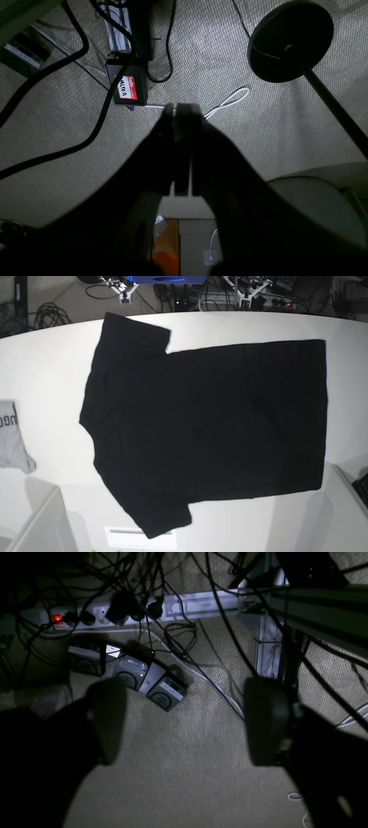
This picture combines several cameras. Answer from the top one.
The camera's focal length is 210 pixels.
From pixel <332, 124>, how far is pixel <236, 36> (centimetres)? Pixel <236, 36> lies at a distance from pixel <332, 124> of about 56.9cm.
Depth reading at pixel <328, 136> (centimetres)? The depth of pixel <328, 136> is 90.0cm.
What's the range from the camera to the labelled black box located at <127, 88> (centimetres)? The camera sees the labelled black box located at <127, 88> at a depth of 59.0cm.
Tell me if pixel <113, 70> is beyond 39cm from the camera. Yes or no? Yes.
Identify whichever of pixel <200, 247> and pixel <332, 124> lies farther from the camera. Of pixel <200, 247> and pixel <332, 124>, the camera is farther from pixel <200, 247>.
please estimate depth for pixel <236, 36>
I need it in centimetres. The camera sees pixel <236, 36> at a depth of 58.0cm.
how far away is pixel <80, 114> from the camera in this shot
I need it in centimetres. Looking through the camera, pixel <80, 114> is about 78.7cm away.
